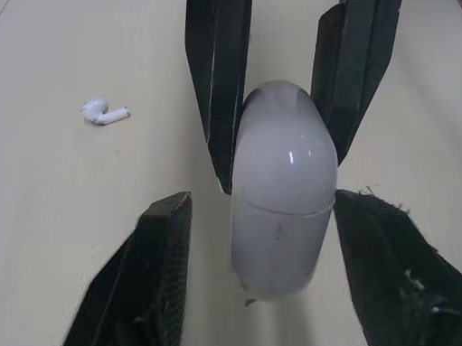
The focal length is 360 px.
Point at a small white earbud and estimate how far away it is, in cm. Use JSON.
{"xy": [94, 110], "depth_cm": 21.4}
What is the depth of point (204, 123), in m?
0.086
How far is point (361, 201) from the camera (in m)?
0.087
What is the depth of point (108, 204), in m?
0.186
